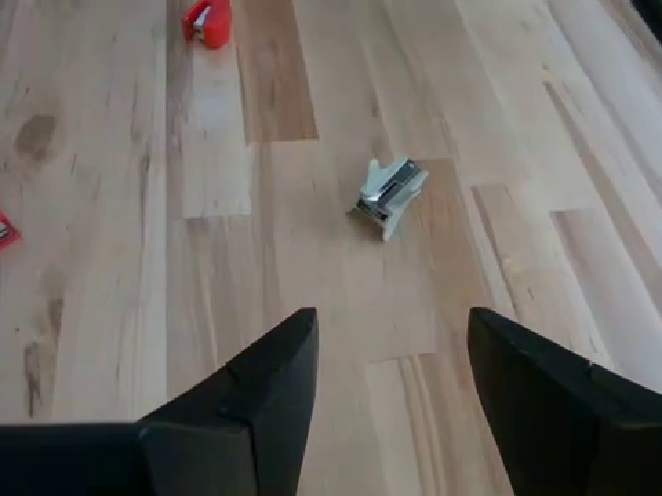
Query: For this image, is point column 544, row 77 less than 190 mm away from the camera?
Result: no
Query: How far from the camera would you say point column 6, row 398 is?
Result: roughly 188 mm
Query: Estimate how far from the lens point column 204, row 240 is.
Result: roughly 232 mm
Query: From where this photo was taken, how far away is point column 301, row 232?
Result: roughly 241 mm
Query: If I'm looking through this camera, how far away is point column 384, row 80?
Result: roughly 305 mm
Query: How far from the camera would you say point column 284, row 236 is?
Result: roughly 239 mm
